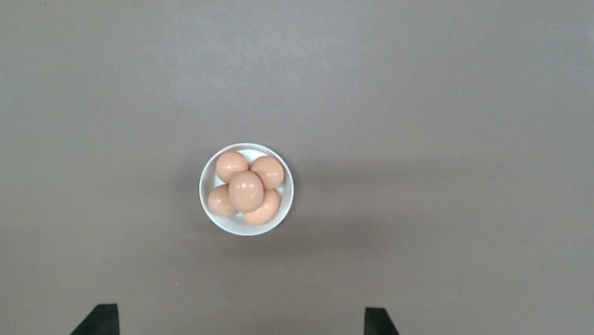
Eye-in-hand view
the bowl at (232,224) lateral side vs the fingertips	Left
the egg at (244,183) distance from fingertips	35.3 centimeters
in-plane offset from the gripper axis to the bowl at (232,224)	Left 3.7 centimeters / down 6.1 centimeters
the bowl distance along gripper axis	37.1 centimeters
